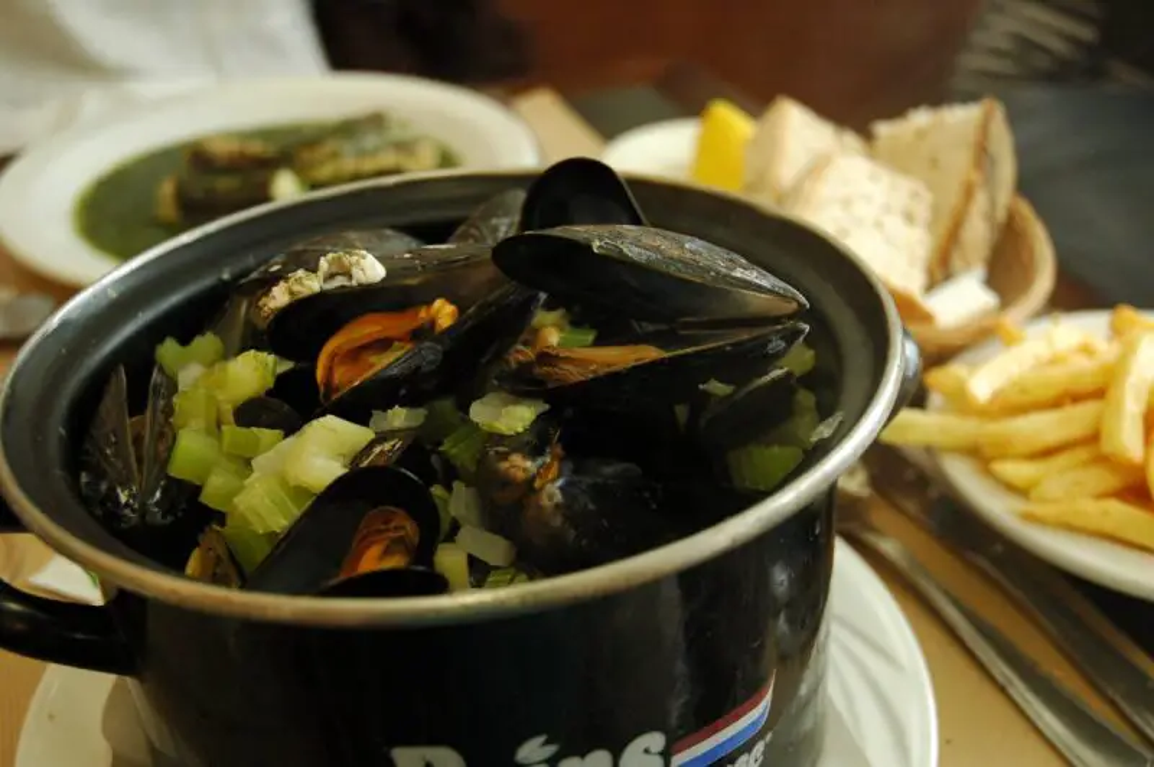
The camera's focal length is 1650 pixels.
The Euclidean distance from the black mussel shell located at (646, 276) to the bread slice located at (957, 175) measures 28 cm.
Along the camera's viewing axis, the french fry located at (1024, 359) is 51 cm out.
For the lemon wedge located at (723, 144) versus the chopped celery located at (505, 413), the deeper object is the lemon wedge.
